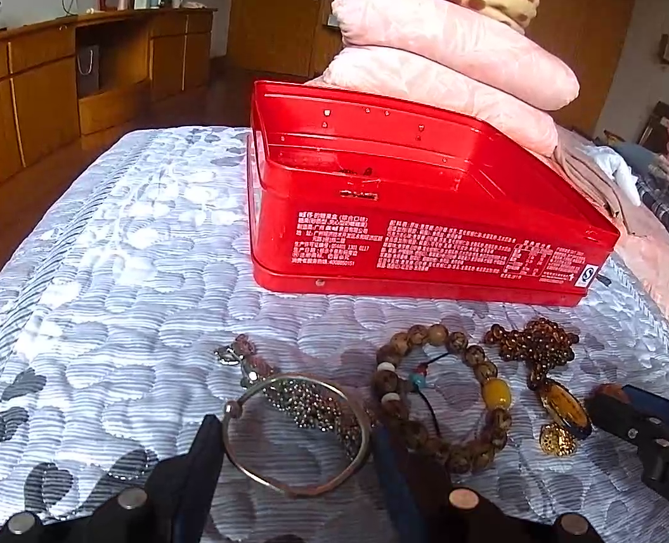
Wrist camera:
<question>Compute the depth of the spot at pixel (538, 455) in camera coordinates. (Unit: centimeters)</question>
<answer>Its depth is about 15.1 cm.</answer>
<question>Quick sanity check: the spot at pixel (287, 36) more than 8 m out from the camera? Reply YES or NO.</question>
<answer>NO</answer>
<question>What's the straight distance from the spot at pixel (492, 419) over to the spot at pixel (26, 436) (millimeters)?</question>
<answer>They're about 198 mm apart.</answer>
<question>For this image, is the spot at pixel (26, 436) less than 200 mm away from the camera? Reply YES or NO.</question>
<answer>YES</answer>
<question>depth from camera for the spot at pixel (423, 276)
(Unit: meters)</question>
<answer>0.213 m or so.</answer>
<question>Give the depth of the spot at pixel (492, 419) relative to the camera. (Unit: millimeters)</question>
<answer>I'd say 156 mm.</answer>
